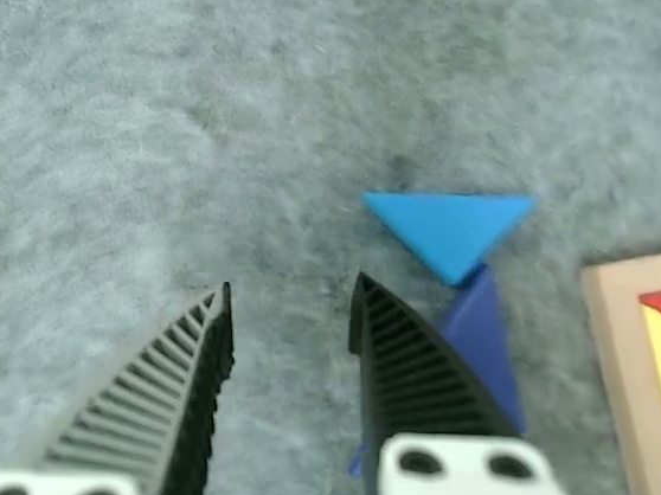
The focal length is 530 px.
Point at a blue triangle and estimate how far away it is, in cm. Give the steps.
Position in the image: (450, 231)
Edges: (446, 281), (449, 194)
Span in pixels = √((449 - 446)² + (281 - 194)²) = 87 px
Physical span ≈ 2.4 cm
Depth = focal length · physical span / span in pixels = 530 · 2.4 / 87 = 14.6 cm
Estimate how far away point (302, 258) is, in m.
0.153
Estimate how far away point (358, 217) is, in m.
0.156
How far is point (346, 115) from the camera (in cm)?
16.1
